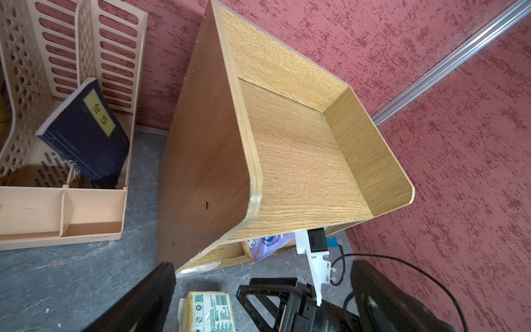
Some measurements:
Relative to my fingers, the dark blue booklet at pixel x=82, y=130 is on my left.
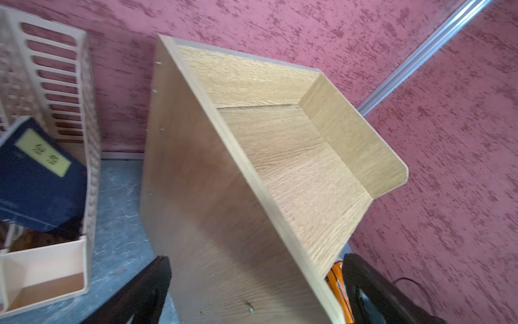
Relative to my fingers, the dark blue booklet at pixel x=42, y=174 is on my left.
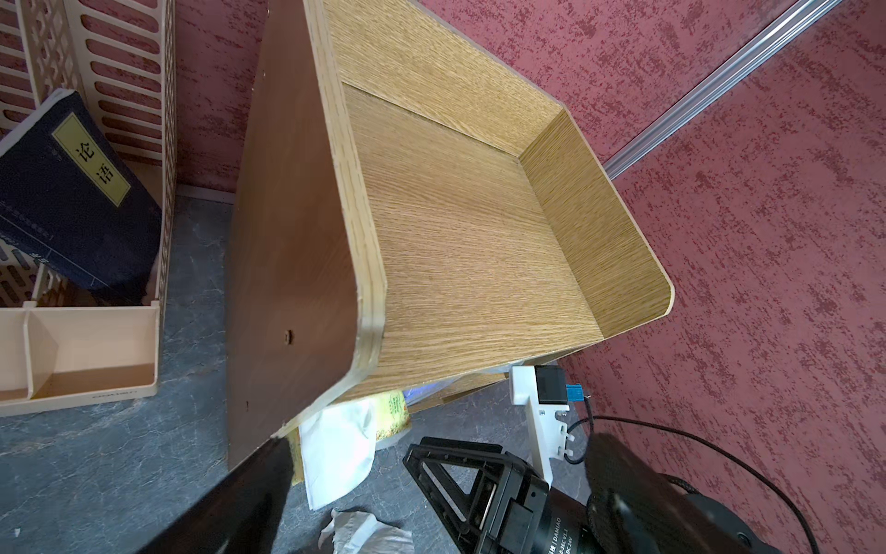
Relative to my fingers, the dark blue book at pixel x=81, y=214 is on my left.
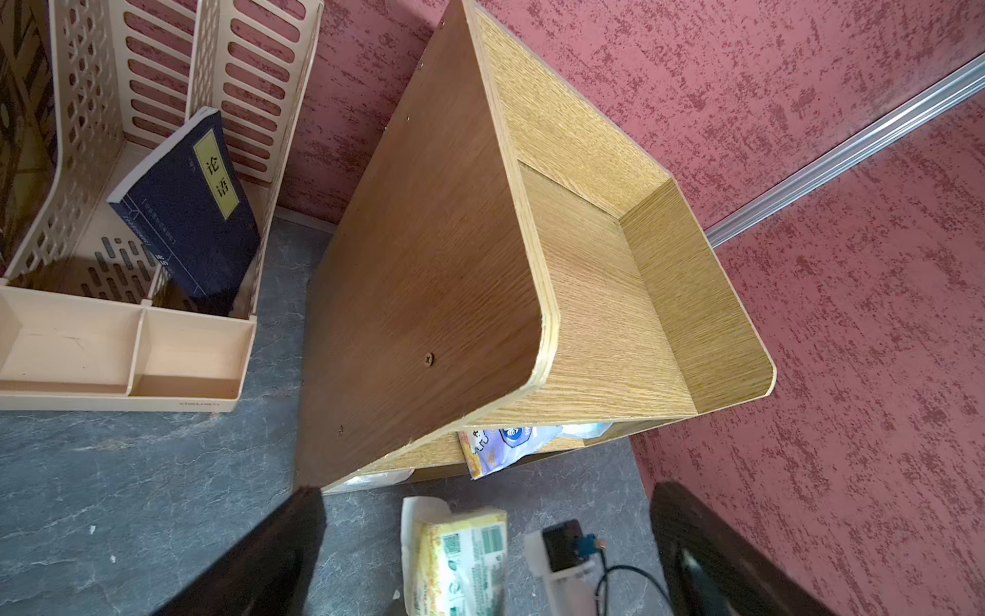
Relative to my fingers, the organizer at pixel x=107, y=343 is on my left.
